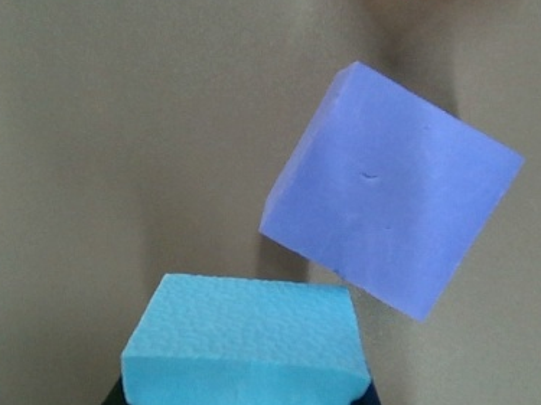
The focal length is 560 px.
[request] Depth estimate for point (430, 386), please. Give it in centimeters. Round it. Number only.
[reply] 25
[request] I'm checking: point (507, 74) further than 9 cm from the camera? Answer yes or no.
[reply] yes
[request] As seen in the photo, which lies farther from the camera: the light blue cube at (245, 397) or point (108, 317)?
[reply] point (108, 317)
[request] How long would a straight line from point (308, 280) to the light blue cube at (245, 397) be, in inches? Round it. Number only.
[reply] 4
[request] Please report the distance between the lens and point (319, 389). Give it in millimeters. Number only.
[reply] 131
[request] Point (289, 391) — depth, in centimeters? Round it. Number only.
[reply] 13
